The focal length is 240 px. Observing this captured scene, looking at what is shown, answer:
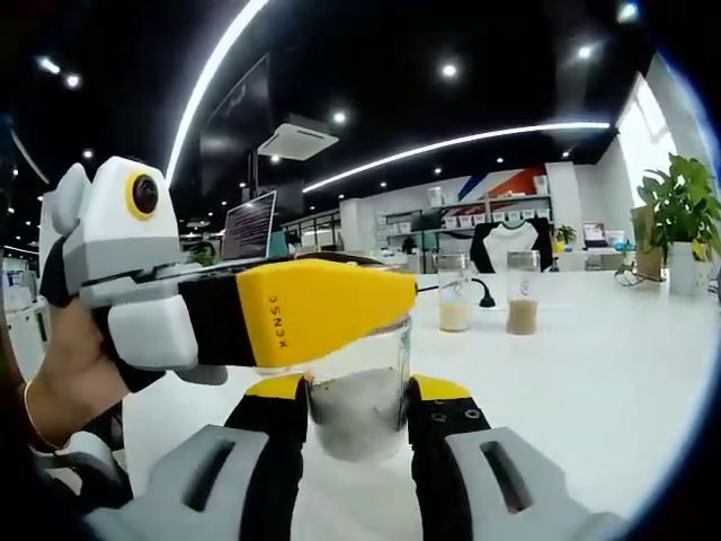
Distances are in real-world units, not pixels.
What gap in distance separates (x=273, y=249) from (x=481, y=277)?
1.59 meters

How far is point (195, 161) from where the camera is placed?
3.13m

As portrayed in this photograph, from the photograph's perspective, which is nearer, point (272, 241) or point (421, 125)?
point (272, 241)

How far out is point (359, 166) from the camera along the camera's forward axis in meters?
4.44

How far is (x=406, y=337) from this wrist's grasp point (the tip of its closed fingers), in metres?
0.05

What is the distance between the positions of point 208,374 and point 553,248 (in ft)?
10.43

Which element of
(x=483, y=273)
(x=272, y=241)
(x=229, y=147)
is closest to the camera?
(x=229, y=147)

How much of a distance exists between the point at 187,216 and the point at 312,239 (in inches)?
150.07

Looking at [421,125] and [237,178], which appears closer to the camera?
[421,125]

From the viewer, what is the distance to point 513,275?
0.29 m

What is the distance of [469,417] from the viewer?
0.215 ft

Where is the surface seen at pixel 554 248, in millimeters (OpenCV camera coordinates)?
(2362, -267, 2112)

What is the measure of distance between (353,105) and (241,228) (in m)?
2.87

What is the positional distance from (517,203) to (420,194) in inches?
90.87

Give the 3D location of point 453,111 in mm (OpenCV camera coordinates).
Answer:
(1462, -2435, 2808)

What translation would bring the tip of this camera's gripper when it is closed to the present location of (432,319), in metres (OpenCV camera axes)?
(0.131, 0.037, 0.303)

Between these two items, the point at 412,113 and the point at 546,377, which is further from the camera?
the point at 412,113

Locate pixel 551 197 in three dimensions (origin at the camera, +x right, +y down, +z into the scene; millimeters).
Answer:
(3811, -1435, 3349)

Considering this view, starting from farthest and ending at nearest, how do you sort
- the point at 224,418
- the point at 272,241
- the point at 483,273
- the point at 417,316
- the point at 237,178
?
1. the point at 237,178
2. the point at 272,241
3. the point at 483,273
4. the point at 417,316
5. the point at 224,418

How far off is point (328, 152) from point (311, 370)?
4.74m

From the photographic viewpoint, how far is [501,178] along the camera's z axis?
422.9 cm

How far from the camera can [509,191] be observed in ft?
13.53

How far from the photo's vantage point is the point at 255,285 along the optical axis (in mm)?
52

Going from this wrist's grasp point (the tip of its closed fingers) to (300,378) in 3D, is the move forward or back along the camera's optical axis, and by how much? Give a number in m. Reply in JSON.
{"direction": "back", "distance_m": 0.029}

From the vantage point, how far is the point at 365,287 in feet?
0.20

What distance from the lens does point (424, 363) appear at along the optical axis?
26.3 cm

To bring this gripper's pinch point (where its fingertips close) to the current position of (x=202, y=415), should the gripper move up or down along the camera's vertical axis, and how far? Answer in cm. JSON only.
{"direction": "down", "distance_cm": 8.3}
